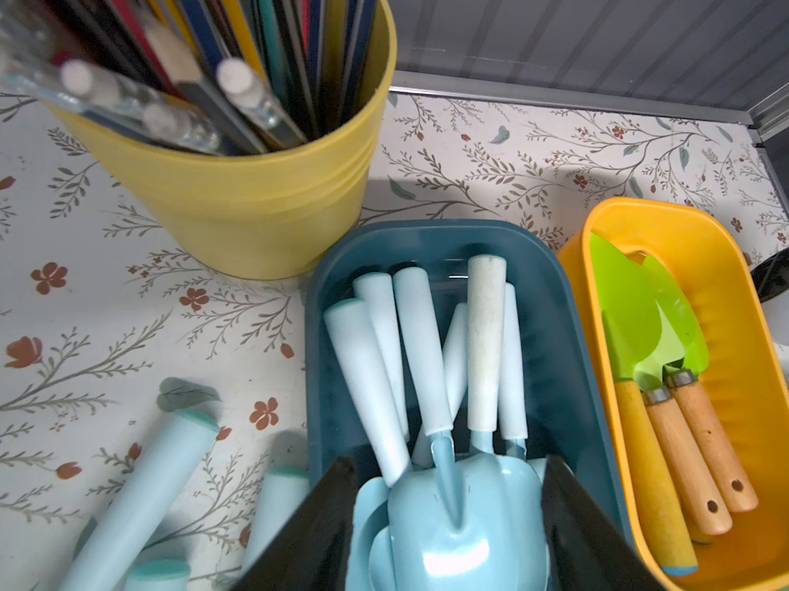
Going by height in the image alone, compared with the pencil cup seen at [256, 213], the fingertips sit lower.
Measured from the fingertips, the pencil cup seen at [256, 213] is 0.101 m away.
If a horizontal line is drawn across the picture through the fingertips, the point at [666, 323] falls above it.
